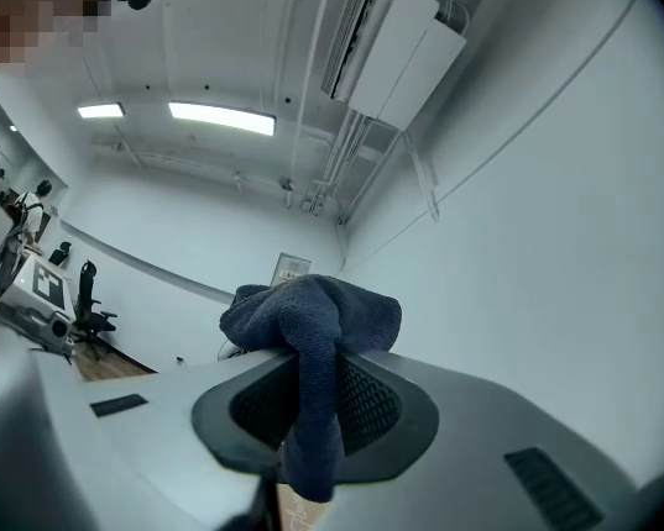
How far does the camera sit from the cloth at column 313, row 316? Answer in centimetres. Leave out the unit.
9
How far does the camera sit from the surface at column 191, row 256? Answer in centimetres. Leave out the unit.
223
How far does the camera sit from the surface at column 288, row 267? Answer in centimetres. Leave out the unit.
261
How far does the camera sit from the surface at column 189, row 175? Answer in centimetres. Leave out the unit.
246
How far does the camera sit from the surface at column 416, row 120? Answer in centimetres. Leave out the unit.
147
